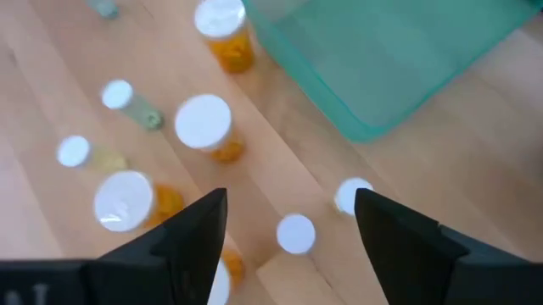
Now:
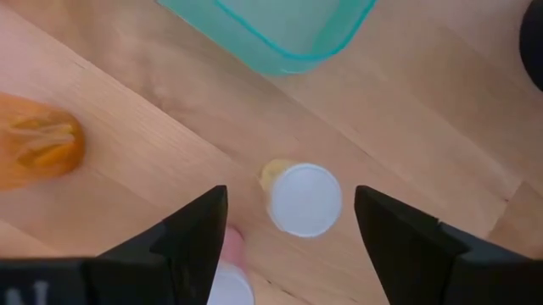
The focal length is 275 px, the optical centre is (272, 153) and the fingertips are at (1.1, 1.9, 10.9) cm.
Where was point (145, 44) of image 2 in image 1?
[290, 110]
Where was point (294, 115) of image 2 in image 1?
[362, 168]
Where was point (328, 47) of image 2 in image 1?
[387, 122]
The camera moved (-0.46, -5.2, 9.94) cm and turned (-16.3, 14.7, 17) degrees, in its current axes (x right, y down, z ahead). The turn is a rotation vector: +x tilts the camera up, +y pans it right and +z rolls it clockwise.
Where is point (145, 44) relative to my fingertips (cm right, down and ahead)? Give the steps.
In image 1: (290, 110)
Lens distortion: small
Without the rotation = (290, 110) rotated by (16.3, -14.7, -17) degrees = (190, 30)
Disparity in x = 190 − 145 = 45 px
Pixels from centre = 190 − 272 = -82 px
Depth = (focal length × move right − pixels from centre × move ahead) ÷ disparity = (275 × (-0.46) − (-82) × 9.94) ÷ 45 = (-126.5 − (-815.08)) ÷ 45 = 688.58 ÷ 45 = 15.3 cm
Right of the camera = (x − centre x) × depth ÷ focal length = (145 − 272) × 15.3 ÷ 275 = -7.1 cm
Down from the camera = (y − centre y) × depth ÷ focal length = (44 − 153) × 15.3 ÷ 275 = -6.1 cm
From the fingertips = (right, down, depth) − fingertips = (-7.1, -6.1, 15.3) − (1.1, 1.9, 10.9) = (-8.2, -8.0, 4.4) cm
Between the fingers? no
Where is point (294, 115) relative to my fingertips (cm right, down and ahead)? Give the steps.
In image 1: (362, 168)
Lens distortion: small
Without the rotation = (362, 168) rotated by (16.3, -14.7, -17) degrees = (280, 74)
Disparity in y = 74 − 115 = -41 px
Pixels from centre = 74 − 153 = -79 px
Depth = (focal length × move down − pixels from centre × move ahead) ÷ disparity = (275 × (-5.2) − (-79) × 9.94) ÷ (-41) = (-1430 − (-785.26)) ÷ (-41) = -644.74 ÷ (-41) = 15.7 cm
Right of the camera = (x − centre x) × depth ÷ focal length = (294 − 272) × 15.7 ÷ 275 = 1.3 cm
Down from the camera = (y − centre y) × depth ÷ focal length = (115 − 153) × 15.7 ÷ 275 = -2.2 cm
From the fingertips = (right, down, depth) − fingertips = (1.3, -2.2, 15.7) − (1.1, 1.9, 10.9) = (0.2, -4.1, 4.8) cm
Between the fingers? no
